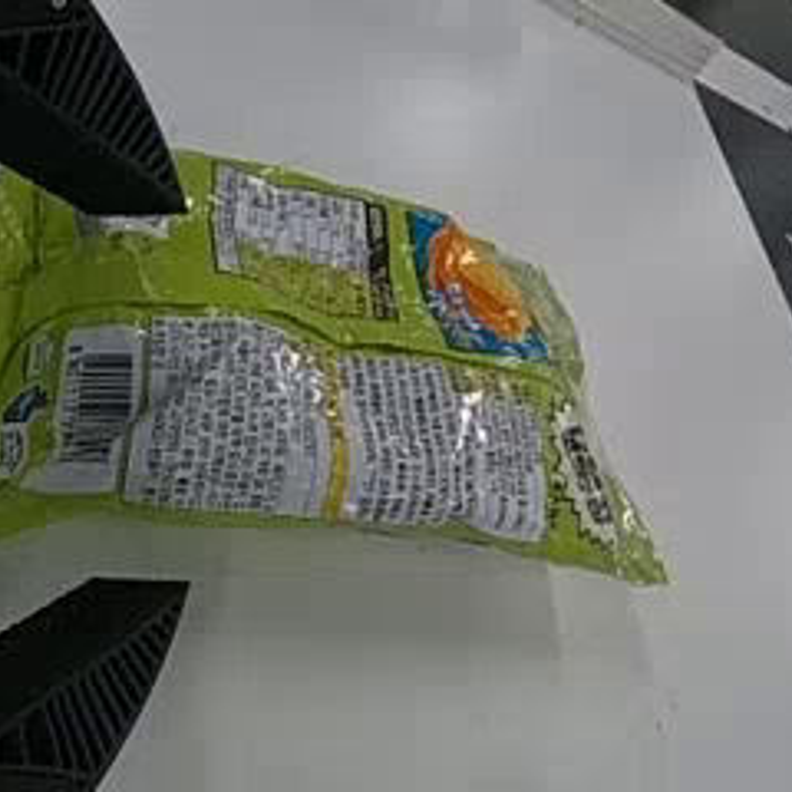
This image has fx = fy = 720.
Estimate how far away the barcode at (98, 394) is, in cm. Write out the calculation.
Physical size ~ 2.7 cm
Edges: (92, 460), (103, 355)
Size in pixels = sqrt((103 - 92)**2 + (460 - 355)**2) = 106 px
Distance = focal length * physical size / size in pixels = 720 * 2.7 / 106 = 18.3 cm
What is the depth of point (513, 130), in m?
0.469
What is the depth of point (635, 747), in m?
0.266
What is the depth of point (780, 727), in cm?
30.8
